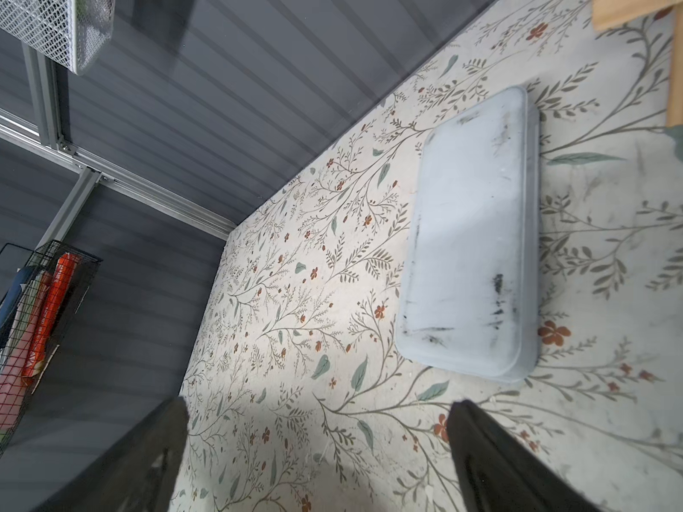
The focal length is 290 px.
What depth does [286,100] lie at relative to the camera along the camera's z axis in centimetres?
49.1

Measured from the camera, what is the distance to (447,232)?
223mm

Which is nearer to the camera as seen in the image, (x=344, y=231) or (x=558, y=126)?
(x=558, y=126)

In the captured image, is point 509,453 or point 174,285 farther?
point 174,285

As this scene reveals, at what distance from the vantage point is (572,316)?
176 mm

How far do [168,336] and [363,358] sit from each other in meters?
0.658

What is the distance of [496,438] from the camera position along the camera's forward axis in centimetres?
7.7

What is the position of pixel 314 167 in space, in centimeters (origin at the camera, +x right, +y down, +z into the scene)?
(-5.3, -15.7, 53.8)

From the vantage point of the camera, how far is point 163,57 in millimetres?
443

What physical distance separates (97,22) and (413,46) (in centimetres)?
41.0

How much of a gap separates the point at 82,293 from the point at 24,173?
0.332m

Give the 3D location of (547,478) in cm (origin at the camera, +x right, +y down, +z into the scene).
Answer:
(4.4, 4.4, 6.6)

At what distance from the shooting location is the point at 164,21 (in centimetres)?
39.6

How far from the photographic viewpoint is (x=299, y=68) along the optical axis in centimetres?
44.0

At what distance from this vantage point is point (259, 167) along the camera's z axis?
646 millimetres

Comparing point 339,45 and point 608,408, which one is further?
point 339,45

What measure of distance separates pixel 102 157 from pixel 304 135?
0.537 meters
